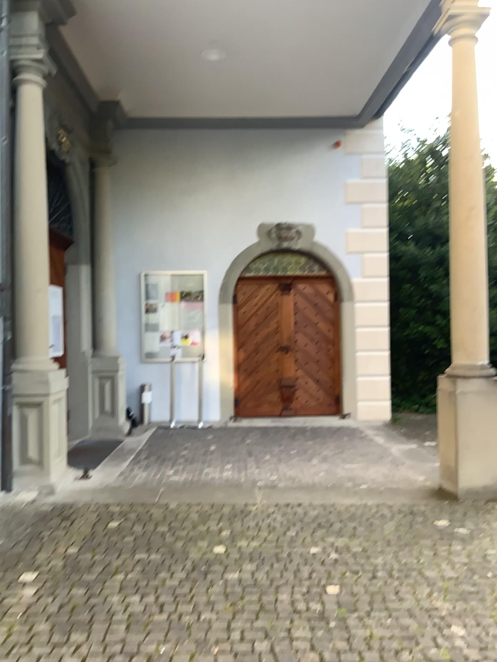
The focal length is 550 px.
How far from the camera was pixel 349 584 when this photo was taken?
10.1 feet

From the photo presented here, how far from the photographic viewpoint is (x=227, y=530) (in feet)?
12.9

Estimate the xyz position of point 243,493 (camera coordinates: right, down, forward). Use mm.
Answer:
(-35, 1472, 4785)

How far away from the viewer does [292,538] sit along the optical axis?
380 cm

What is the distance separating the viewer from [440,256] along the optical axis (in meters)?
4.68

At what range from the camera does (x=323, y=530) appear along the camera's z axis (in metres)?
3.96

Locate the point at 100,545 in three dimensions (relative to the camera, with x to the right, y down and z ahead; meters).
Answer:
(-0.95, 1.44, 3.60)

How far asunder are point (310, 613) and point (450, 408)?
2.03m

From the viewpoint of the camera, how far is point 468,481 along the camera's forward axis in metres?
4.23

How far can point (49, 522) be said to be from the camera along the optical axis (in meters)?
4.00

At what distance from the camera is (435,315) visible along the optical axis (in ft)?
15.6

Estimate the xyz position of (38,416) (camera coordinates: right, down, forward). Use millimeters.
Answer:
(-1737, 772, 4609)

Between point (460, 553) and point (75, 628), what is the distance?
239 cm

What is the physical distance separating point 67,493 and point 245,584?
210 cm

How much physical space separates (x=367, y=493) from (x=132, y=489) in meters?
2.04

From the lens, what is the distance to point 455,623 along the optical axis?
2.68 m
